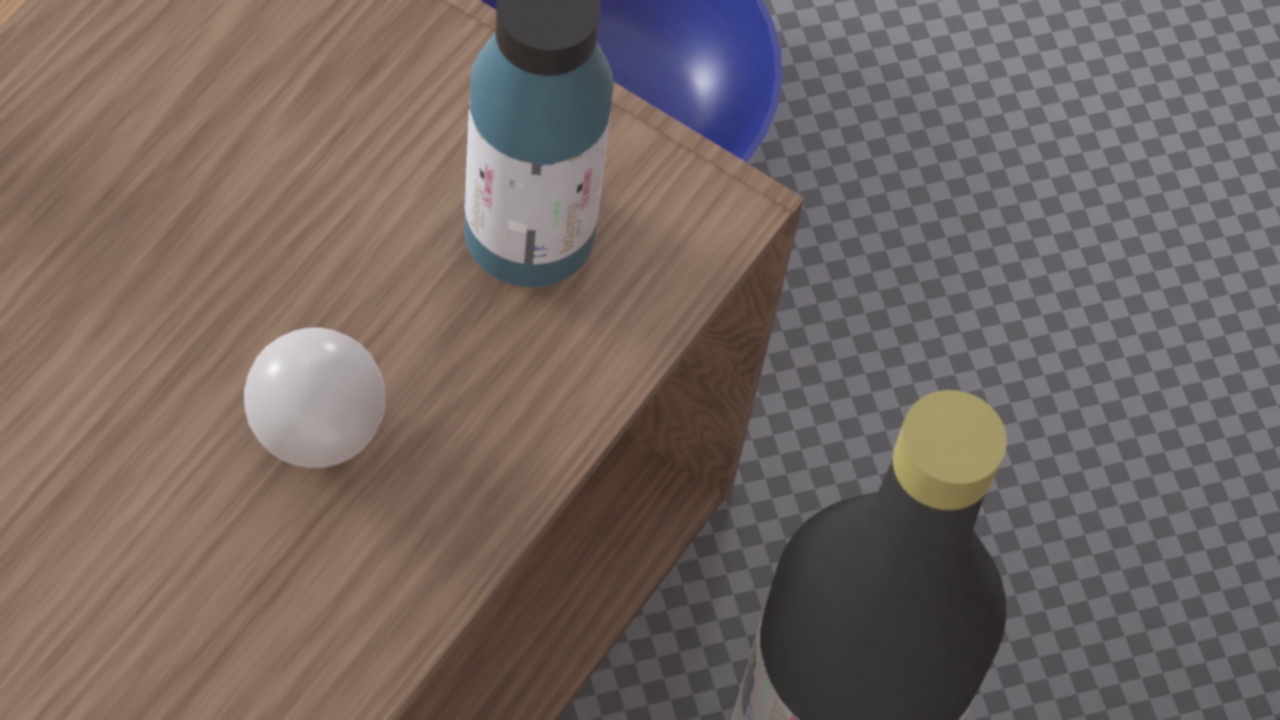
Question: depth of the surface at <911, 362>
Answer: Approximately 1130 mm.

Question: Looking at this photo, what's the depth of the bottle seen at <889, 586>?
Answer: Approximately 823 mm.

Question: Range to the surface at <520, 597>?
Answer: Approximately 1057 mm.

